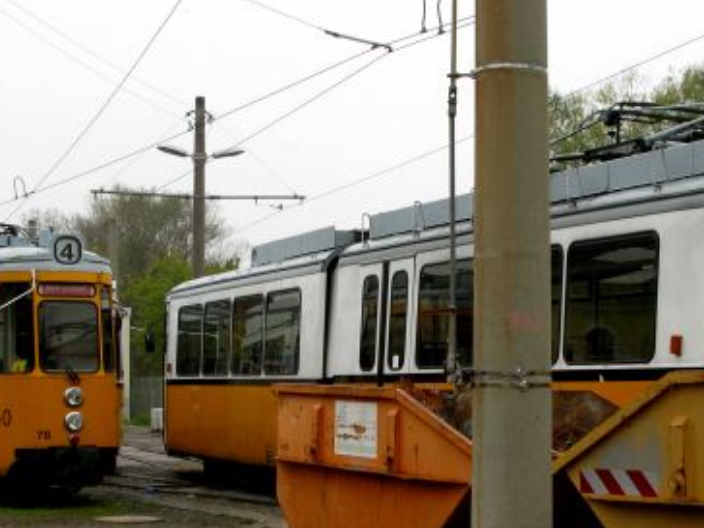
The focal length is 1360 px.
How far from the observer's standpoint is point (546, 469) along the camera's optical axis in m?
7.23

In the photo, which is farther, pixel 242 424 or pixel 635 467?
pixel 242 424

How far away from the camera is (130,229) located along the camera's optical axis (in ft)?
205

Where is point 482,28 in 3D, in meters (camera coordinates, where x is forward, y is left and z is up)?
(7.40, -0.70, 1.27)

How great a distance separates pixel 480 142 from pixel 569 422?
3606 mm

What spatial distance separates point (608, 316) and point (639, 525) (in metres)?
4.19

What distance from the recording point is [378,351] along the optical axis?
15.9 meters

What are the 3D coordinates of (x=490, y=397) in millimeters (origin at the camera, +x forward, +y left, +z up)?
(7188, -734, -708)

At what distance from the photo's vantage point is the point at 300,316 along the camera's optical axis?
1820 centimetres

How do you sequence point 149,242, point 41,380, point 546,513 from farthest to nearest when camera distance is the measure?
point 149,242
point 41,380
point 546,513

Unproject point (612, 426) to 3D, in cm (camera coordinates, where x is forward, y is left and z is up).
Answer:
(757, -146, -91)

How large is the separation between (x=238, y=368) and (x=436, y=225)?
6284mm

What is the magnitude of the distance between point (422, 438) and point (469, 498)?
545 millimetres

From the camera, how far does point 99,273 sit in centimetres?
1768

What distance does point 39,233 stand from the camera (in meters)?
19.2

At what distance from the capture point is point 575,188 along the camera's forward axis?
12.5 m

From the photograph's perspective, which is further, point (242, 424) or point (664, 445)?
point (242, 424)

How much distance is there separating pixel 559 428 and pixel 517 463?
322 cm

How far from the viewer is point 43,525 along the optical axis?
48.7 ft

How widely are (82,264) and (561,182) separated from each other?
23.9 ft

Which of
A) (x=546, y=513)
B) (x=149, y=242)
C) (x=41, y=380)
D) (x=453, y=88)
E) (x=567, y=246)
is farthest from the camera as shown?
(x=149, y=242)

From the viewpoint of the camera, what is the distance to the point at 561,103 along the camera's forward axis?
49747 millimetres

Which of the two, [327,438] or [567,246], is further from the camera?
[567,246]
